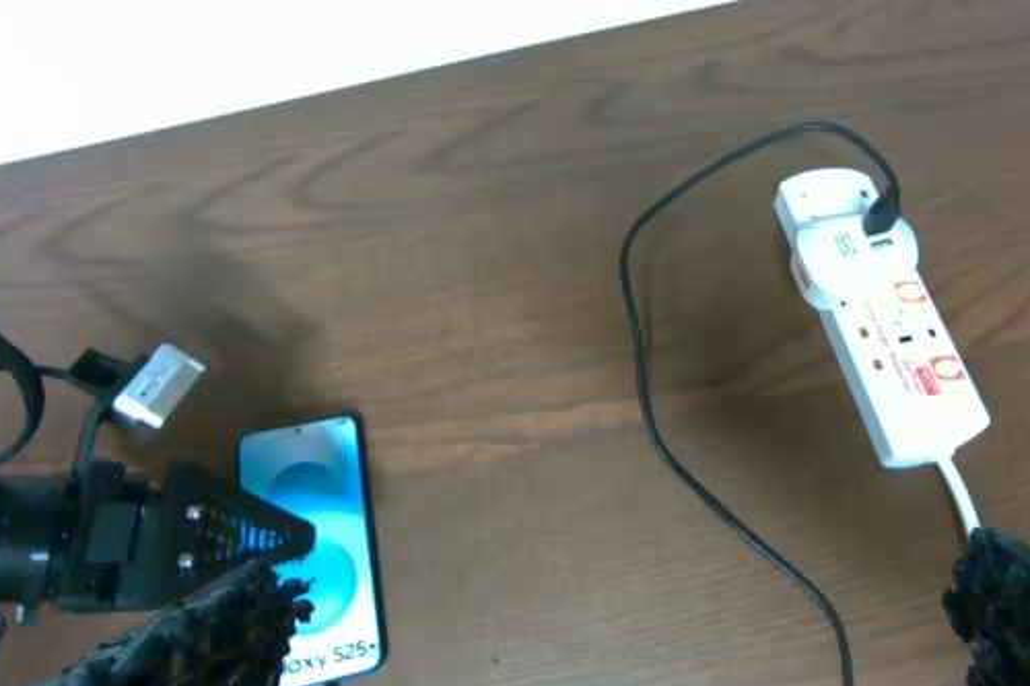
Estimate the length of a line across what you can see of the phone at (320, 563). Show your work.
True size ≈ 16.0 cm
Opposite edges: (295, 425), (342, 676)
Size in pixels = √((342 − 295)² + (676 − 425)²) = 255 px
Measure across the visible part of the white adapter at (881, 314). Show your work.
True size ≈ 22.6 cm
Opposite edges: (814, 171), (961, 484)
Size in pixels = √((961 − 814)² + (484 − 171)²) = 346 px
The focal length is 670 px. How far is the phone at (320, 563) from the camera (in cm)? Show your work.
Depth = focal length × true size / size in pixels = 670 × 16.0 / 255 = 42.0 cm
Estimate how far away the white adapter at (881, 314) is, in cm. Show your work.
Depth = focal length × true size / size in pixels = 670 × 22.6 / 346 = 43.8 cm
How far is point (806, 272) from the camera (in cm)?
41.1
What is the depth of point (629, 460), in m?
0.42
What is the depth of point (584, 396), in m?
0.44
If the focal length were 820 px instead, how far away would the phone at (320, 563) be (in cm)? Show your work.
Depth = focal length × true size / size in pixels = 820 × 16.0 / 255 = 51.5 cm
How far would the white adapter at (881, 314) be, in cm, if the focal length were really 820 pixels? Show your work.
Depth = focal length × true size / size in pixels = 820 × 22.6 / 346 = 53.6 cm
